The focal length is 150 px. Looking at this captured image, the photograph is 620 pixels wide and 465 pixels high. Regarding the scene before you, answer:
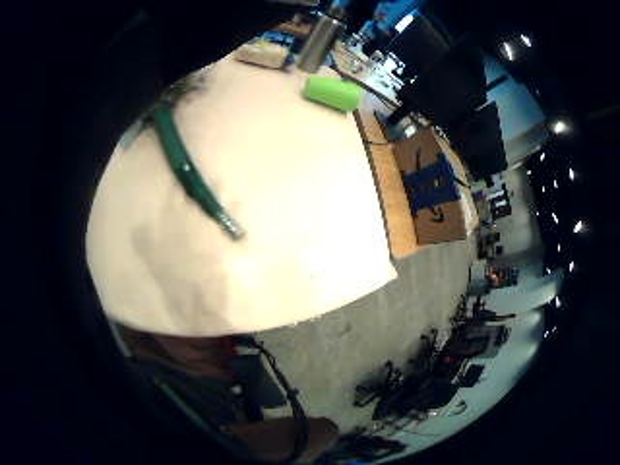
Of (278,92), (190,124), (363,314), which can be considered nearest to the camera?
(190,124)

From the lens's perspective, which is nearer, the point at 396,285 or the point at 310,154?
the point at 310,154

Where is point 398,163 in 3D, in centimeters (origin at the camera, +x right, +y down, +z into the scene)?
(29.9, -17.0, 46.8)

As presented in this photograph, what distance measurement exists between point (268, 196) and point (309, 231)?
0.285 ft

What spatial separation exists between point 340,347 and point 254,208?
145.4 centimetres

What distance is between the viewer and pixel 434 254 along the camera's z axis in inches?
66.07

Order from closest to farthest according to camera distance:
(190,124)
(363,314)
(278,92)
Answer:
(190,124) < (278,92) < (363,314)

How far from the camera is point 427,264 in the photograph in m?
1.587

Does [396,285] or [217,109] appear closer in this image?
[217,109]

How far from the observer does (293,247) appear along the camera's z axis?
0.230m

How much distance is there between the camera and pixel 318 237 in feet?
0.828

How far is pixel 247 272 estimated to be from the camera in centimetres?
19.2

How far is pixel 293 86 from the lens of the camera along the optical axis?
311mm

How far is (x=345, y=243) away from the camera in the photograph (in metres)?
0.274

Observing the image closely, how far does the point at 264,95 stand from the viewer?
267 millimetres

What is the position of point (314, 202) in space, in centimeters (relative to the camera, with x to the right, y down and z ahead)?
(0.3, -1.7, 26.3)

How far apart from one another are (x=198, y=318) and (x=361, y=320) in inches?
55.34

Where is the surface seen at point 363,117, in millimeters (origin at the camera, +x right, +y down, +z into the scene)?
(182, -344, 469)

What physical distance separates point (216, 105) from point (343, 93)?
0.931ft

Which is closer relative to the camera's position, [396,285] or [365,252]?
[365,252]

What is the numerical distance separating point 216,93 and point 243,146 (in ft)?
0.513

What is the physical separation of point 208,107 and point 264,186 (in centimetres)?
20.4

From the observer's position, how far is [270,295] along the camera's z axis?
199mm
